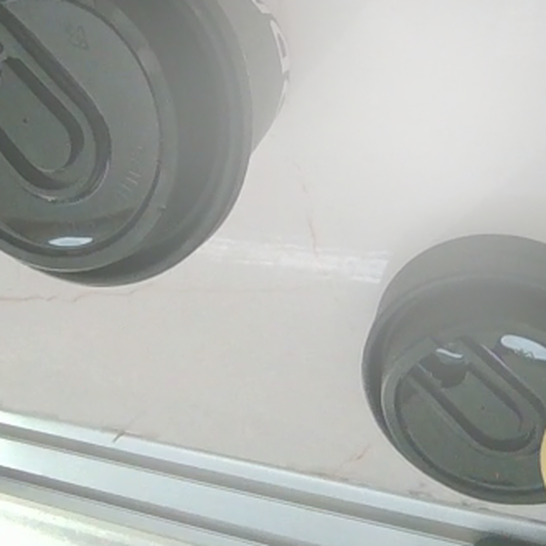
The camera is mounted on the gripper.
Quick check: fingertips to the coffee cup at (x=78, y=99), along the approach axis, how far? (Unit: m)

0.065 m.

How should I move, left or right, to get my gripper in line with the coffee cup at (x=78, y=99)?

Left.

